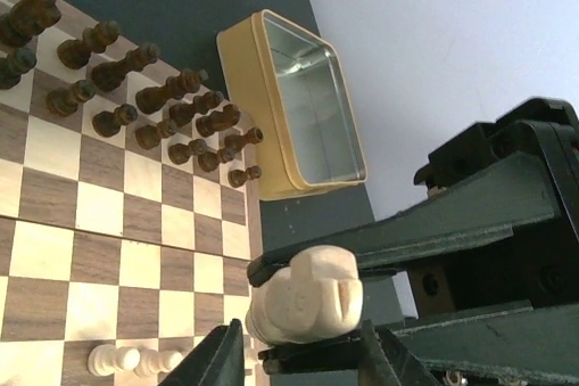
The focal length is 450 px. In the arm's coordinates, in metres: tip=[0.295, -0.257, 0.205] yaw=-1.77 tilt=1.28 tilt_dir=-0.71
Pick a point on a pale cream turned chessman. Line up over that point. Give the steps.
Pale cream turned chessman: at (309, 302)
Going straight down, the gripper lands at: (302, 348)
Gap right in the image ≈ -0.018 m
Gap up in the image ≈ 0.003 m
Image right, in the arm's axes = (cos(yaw), sin(yaw)) = (cos(-1.77), sin(-1.77)) = (-0.198, -0.980)
Image up, in the arm's axes = (-sin(yaw), cos(yaw)) = (0.980, -0.198)
Move = gap right · image right + gap up · image up = -0.018 · (-0.198, -0.980) + 0.003 · (0.980, -0.198) = (0.007, 0.017) m
Goal = tip + move = (0.295, -0.257) + (0.007, 0.017) = (0.302, -0.240) m
Length of the move = √(0.007² + 0.017²) = 0.018 m
Lined up before the move (within 0.02 m)? 0.018 < 0.02, so yes
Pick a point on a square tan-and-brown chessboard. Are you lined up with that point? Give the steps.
Square tan-and-brown chessboard: at (79, 241)
Going straight down, the gripper lands at: (302, 348)
Gap right in the image ≈ 0.039 m, after correcting for the viewing angle (in raw pixels, the point is left of the landing spot)
Gap up in the image ≈ 0.080 m
Image right, in the arm's axes = (cos(yaw), sin(yaw)) = (cos(-1.77), sin(-1.77)) = (-0.198, -0.980)
Image up, in the arm's axes = (-sin(yaw), cos(yaw)) = (0.980, -0.198)
Move = gap right · image right + gap up · image up = 0.039 · (-0.198, -0.980) + 0.080 · (0.980, -0.198) = (0.071, -0.054) m
Goal = tip + move = (0.295, -0.257) + (0.071, -0.054) = (0.366, -0.311) m
Length of the move = √(0.071² + (-0.054)²) = 0.089 m
Lined up (within 0.02 m)? 0.089 ≥ 0.02, so no
